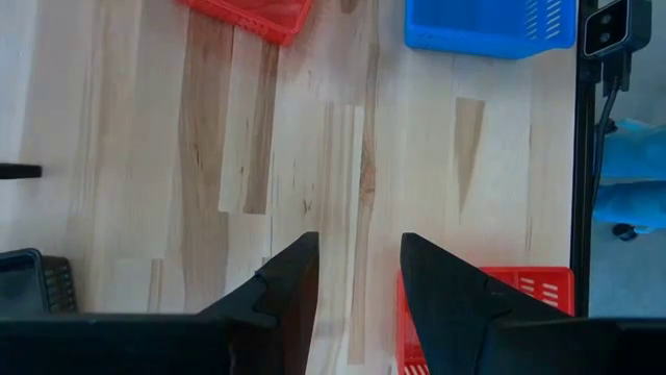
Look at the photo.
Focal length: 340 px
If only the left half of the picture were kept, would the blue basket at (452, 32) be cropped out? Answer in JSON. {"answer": "yes"}
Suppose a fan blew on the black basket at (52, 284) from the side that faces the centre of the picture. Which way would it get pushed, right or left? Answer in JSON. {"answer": "left"}
